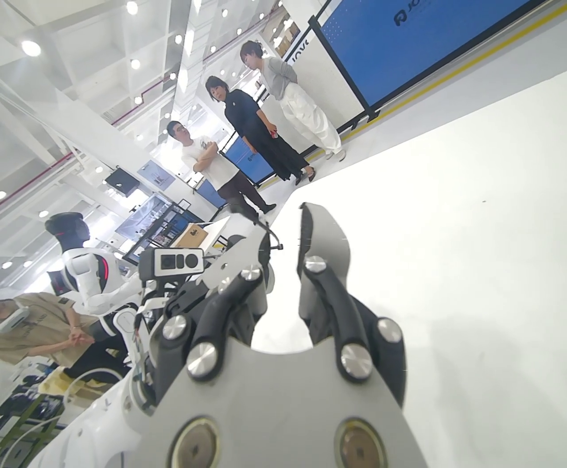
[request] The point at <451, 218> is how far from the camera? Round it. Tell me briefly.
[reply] Approximately 0.3 m.
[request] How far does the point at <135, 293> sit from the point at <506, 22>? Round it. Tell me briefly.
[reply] Estimated: 3.2 m.
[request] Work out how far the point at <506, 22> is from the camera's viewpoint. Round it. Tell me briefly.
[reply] Around 1.4 m.
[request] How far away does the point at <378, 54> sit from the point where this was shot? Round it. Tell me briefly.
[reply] I'd estimate 1.9 m.
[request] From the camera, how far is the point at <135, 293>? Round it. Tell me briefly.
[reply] 1.3 m or so.
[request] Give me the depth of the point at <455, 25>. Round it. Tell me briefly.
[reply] Roughly 1.5 m.
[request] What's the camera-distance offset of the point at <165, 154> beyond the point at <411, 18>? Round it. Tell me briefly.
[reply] Approximately 3.1 m.
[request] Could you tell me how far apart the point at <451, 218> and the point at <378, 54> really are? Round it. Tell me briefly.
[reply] Looks like 2.3 m.
